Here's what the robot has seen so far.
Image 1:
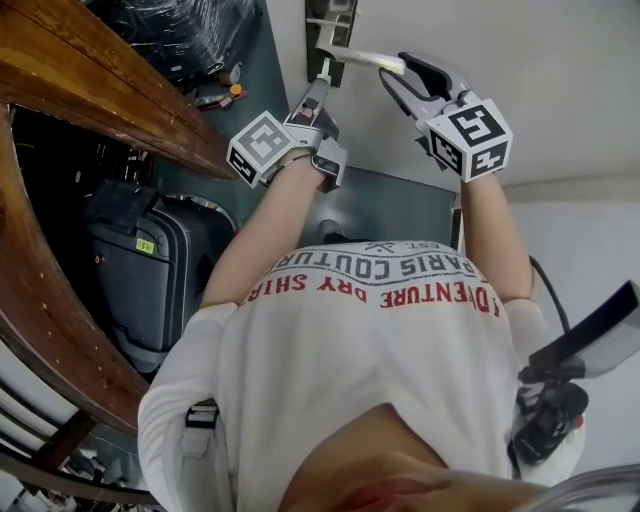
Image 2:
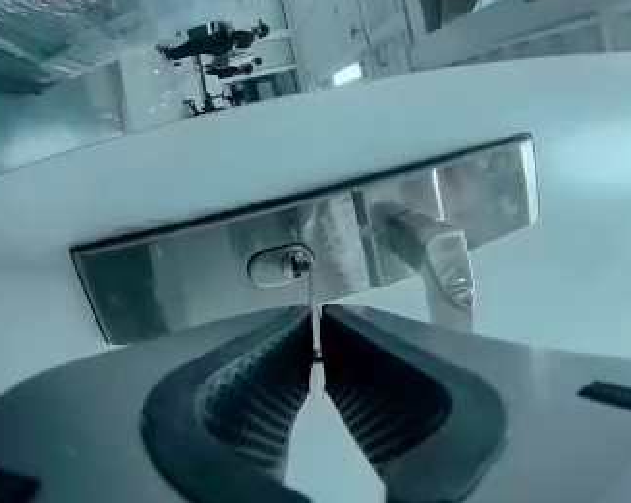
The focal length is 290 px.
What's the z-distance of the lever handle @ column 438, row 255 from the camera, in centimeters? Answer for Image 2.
12.8 centimeters.

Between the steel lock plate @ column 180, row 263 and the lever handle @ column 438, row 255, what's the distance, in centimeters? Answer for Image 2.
13.8 centimeters.

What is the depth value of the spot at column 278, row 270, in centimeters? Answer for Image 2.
17.2 centimeters.

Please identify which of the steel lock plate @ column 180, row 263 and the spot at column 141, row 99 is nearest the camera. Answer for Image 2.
The steel lock plate @ column 180, row 263.

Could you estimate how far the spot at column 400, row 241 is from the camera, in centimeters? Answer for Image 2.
16.1 centimeters.

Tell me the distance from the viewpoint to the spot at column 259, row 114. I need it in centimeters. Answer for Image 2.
14.9 centimeters.

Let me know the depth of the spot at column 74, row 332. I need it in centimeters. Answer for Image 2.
18.0 centimeters.

